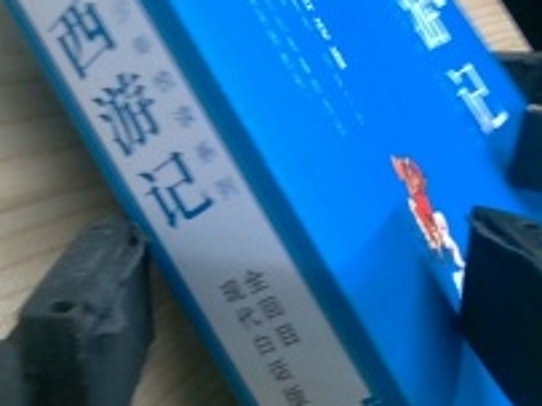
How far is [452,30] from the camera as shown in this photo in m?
0.198

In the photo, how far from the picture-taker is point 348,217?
10.1 cm

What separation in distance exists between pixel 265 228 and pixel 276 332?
1.8 centimetres

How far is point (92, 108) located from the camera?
101 mm

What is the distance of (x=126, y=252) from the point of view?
0.082m

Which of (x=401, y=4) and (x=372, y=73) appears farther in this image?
(x=401, y=4)

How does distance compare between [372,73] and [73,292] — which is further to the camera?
[372,73]

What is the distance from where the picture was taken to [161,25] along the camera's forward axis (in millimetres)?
92

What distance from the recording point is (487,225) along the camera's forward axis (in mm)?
95

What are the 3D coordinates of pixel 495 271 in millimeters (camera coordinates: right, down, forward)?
(34, 10, 90)

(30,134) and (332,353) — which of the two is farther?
(30,134)

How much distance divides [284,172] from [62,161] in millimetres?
59

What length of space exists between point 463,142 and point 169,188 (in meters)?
0.099

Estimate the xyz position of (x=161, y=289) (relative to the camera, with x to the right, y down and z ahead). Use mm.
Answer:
(-25, 19, 128)

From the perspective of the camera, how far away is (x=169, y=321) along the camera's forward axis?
129 mm

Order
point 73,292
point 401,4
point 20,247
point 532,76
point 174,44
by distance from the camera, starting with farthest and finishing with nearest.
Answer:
point 532,76, point 401,4, point 20,247, point 174,44, point 73,292

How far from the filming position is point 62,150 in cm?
12.9

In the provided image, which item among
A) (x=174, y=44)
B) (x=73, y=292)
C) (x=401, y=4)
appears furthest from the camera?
(x=401, y=4)

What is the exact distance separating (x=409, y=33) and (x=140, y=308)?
4.91 inches

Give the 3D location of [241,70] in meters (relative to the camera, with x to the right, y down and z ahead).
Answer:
(-0.005, -0.022, 0.098)

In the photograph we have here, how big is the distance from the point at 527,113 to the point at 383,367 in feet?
0.357

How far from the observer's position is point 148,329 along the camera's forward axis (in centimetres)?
8.8
